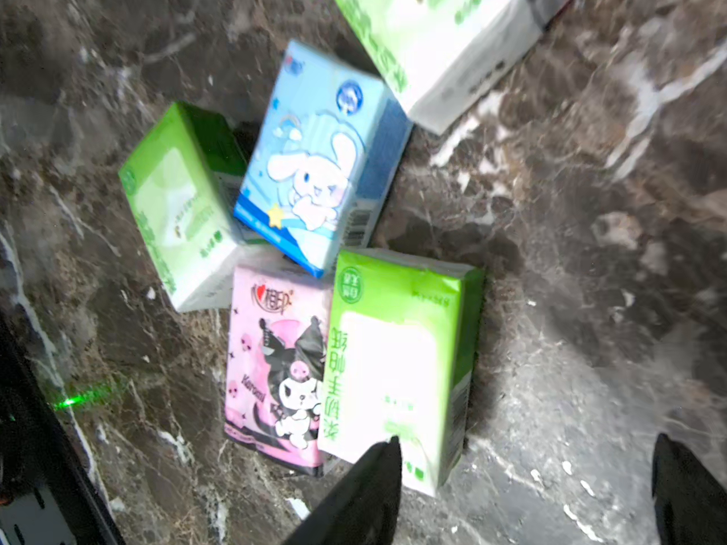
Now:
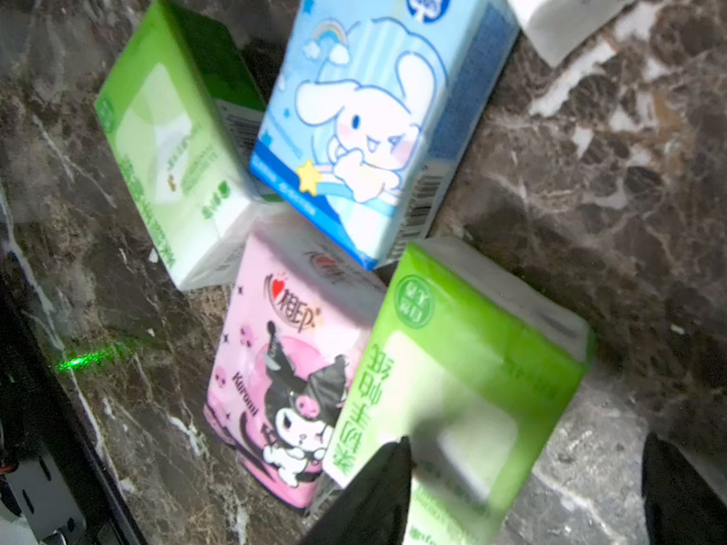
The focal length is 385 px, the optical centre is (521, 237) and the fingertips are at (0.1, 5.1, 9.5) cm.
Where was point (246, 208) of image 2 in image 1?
[233, 249]
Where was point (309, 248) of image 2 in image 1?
[279, 265]
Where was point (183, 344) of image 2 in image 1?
[174, 365]
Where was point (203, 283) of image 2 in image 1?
[196, 307]
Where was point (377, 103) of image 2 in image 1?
[320, 164]
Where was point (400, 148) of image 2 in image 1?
[336, 192]
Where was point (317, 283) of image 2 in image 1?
[287, 277]
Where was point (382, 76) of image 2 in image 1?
[323, 147]
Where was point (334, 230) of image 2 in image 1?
[294, 251]
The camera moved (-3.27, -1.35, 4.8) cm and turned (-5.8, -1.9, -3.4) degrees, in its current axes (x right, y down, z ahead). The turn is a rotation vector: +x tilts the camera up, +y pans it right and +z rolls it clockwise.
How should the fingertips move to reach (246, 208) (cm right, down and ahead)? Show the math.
Match in image 1: (233, 249)
Lens distortion: small, but non-square pixels can throw off triangulation
Depth ≈ 11.2 cm
Right of the camera = (x - centre x) × depth / focal length = (246 - 521) × 11.2 / 385 = -8.0 cm
Down from the camera = (y - centre y) × depth / focal length = (208 - 237) × 11.2 / 385 = -0.8 cm
From the fingertips = (right, down, depth) - fingertips = (-8.0, -0.8, 11.2) - (0.1, 5.1, 9.5) = (-8.1, -5.9, 1.7) cm
Is that point where the fingertips would close? no
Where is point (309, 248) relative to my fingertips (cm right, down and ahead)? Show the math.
Match in image 1: (279, 265)
Lens distortion: small
With the camera's turn undone = (279, 265) rotated by (5.8, 1.9, 3.4) degrees = (296, 212)
Shift in y = 212 - 248 = -36 px
Pixels from centre = 212 - 237 = -25 px
Depth = (focal length × move down - pixels from centre × move ahead) / shift = (385 × (-1.35) - (-25) × 4.8) / (-36) = (-519.75 - (-120)) / (-36) = -399.75 / (-36) = 11.1 cm
Right of the camera = (x - centre x) × depth / focal length = (309 - 521) × 11.1 / 385 = -6.1 cm
Down from the camera = (y - centre y) × depth / focal length = (248 - 237) × 11.1 / 385 = 0.3 cm
From the fingertips = (right, down, depth) - fingertips = (-6.1, 0.3, 11.1) - (0.1, 5.1, 9.5) = (-6.2, -4.8, 1.6) cm
Is that point where the fingertips would close? no
